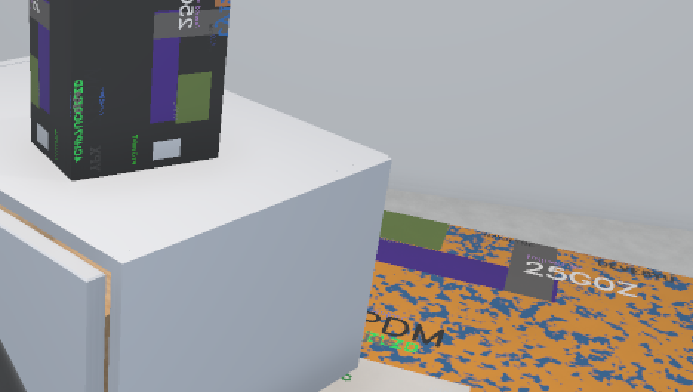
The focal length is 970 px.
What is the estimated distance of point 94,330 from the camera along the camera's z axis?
486mm

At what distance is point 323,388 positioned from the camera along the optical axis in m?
0.67

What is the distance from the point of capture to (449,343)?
0.75 metres

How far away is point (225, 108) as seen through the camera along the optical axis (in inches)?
26.81

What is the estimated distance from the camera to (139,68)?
54.0cm

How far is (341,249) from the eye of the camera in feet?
2.05

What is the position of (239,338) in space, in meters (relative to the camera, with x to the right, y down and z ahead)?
(-0.063, 0.084, 0.568)

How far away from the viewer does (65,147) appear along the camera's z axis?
0.54 meters

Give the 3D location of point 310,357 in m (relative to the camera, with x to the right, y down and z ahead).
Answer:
(-0.024, 0.107, 0.642)

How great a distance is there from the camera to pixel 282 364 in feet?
2.02

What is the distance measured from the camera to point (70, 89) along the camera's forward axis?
520 mm
